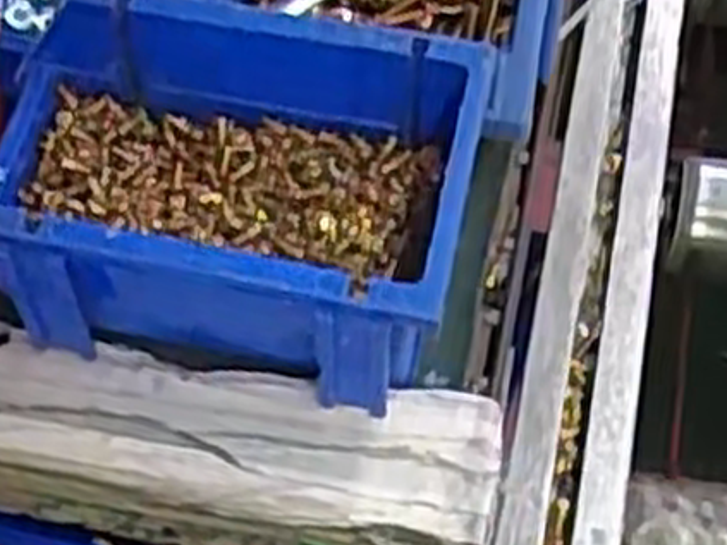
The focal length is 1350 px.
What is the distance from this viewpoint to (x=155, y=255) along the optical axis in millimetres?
381

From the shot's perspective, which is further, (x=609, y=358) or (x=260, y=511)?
(x=609, y=358)

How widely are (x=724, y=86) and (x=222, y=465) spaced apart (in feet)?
1.82

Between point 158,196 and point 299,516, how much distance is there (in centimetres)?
11.7

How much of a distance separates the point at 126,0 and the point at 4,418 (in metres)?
0.14

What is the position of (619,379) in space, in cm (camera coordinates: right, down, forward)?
(8.8, 3.7, 46.6)

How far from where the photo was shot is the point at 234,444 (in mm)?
425

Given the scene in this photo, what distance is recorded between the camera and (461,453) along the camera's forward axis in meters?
0.42

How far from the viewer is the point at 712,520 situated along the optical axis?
45.0 cm

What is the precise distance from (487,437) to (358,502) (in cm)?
4.6

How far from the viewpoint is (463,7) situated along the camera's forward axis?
18.81 inches

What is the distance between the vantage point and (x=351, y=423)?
16.92 inches

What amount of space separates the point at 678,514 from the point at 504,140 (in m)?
0.14

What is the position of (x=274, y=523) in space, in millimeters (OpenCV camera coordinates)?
(-28, 77, 418)

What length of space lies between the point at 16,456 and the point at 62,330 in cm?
4.2

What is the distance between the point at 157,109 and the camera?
467mm

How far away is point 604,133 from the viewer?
537mm

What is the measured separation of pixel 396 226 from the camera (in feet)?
1.43

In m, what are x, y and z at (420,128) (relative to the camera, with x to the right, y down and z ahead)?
(0.019, -0.047, 0.443)
